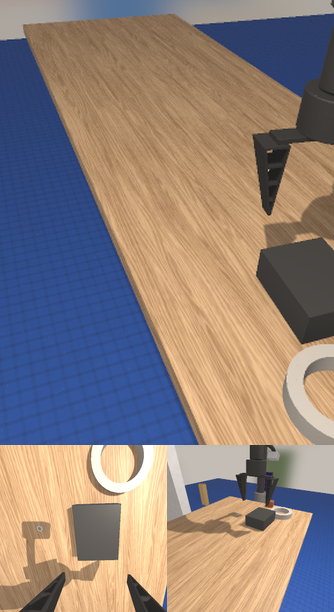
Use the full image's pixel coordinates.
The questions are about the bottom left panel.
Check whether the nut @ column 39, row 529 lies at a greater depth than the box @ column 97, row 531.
yep
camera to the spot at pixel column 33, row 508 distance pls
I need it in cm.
26.3 centimeters
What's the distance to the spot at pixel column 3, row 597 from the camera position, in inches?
13.7 inches
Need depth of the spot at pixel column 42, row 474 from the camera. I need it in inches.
9.6 inches
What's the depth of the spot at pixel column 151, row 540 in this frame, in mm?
245 millimeters
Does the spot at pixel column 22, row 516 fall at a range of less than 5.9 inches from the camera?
nope
